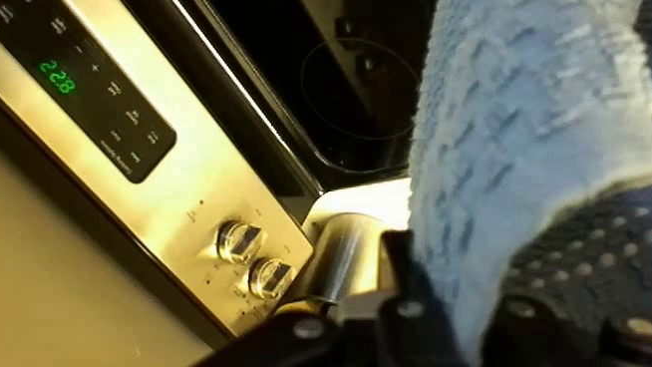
What distance separates point (145, 259) from the camera, in cm? Number only.
77.3

Please report the distance between the lens and point (114, 38). (in cm) Number only.
70.7

Which sits further from the lens, point (2, 291) or point (273, 284)?
point (273, 284)

